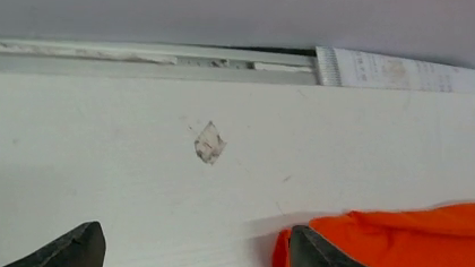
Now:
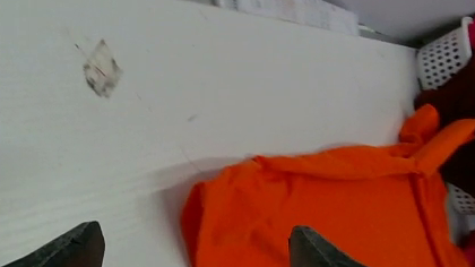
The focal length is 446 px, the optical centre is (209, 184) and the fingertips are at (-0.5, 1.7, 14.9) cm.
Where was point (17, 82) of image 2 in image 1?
[144, 156]
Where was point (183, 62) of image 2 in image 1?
[281, 134]
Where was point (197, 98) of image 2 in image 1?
[293, 162]
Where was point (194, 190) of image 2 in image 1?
[279, 236]
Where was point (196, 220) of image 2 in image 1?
[282, 262]
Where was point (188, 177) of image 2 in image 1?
[281, 227]
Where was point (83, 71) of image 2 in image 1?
[194, 146]
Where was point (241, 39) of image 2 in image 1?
[340, 110]
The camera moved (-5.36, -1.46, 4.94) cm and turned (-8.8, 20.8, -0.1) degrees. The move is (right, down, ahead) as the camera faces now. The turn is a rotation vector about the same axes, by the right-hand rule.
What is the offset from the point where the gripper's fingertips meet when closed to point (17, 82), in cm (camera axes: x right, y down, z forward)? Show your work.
Match in image 1: (144, 156)
Lens distortion: small
Without the rotation = (144, 156) rotated by (8.8, -20.8, 0.1) degrees = (-43, 76)
Disparity in x = -43 − 17 = -60 px
Pixels from centre = -43 − 209 = -252 px
Depth = (focal length × move right − pixels from centre × move ahead) ÷ disparity = (446 × (-5.36) − (-252) × 4.94) ÷ (-60) = (-2390.56 − (-1244.88)) ÷ (-60) = -1145.68 ÷ (-60) = 19.1 cm
Right of the camera = (x − centre x) × depth ÷ focal length = (17 − 209) × 19.1 ÷ 446 = -8.2 cm
Down from the camera = (y − centre y) × depth ÷ focal length = (82 − 184) × 19.1 ÷ 446 = -4.4 cm
Offset = (right, down, depth) − fingertips = (-8.2, -4.4, 19.1) − (-0.5, 1.7, 14.9) = (-7.7, -6.1, 4.2) cm
Would closing now pinch that exact spot? no
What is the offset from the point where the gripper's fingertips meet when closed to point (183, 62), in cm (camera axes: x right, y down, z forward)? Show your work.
Match in image 1: (281, 134)
Lens distortion: small
Without the rotation = (281, 134) rotated by (8.8, -20.8, 0.1) degrees = (117, 61)
Disparity in x = 117 − 183 = -66 px
Pixels from centre = 117 − 209 = -92 px
Depth = (focal length × move right − pixels from centre × move ahead) ÷ disparity = (446 × (-5.36) − (-92) × 4.94) ÷ (-66) = (-2390.56 − (-454.48)) ÷ (-66) = -1936.08 ÷ (-66) = 29.3 cm
Right of the camera = (x − centre x) × depth ÷ focal length = (183 − 209) × 29.3 ÷ 446 = -1.7 cm
Down from the camera = (y − centre y) × depth ÷ focal length = (62 − 184) × 29.3 ÷ 446 = -8.0 cm
Offset = (right, down, depth) − fingertips = (-1.7, -8.0, 29.3) − (-0.5, 1.7, 14.9) = (-1.2, -9.7, 14.4) cm
Would closing now pinch that exact spot? no
